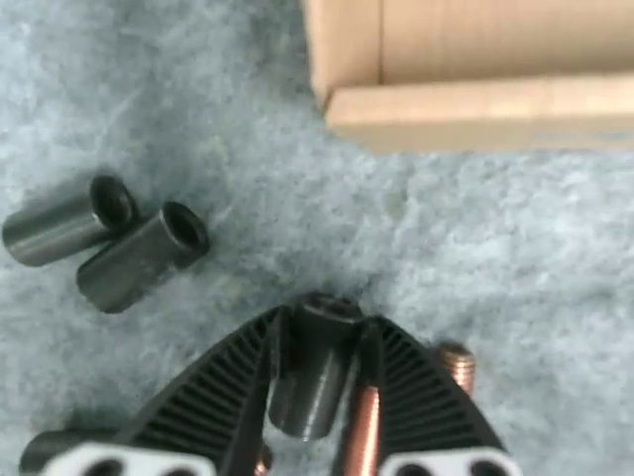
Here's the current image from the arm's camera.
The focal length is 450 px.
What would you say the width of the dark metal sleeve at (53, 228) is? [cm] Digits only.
1.4

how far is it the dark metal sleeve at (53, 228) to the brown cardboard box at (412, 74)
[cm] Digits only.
9.1

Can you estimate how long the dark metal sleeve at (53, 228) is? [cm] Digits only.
3.4

